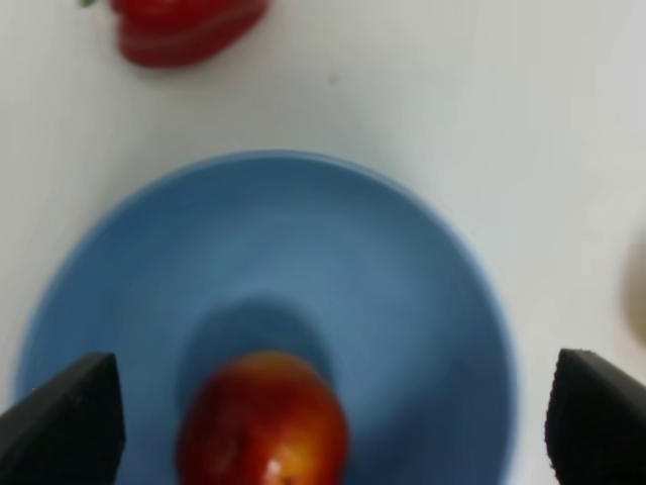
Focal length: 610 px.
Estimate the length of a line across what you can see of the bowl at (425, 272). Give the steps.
True size ≈ 18.8 cm
Edges: (35, 317), (500, 317)
Size in pixels = 500 - 35 = 465 px
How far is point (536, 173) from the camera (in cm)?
32.6
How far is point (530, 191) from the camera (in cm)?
32.6
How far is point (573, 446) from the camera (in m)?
0.106
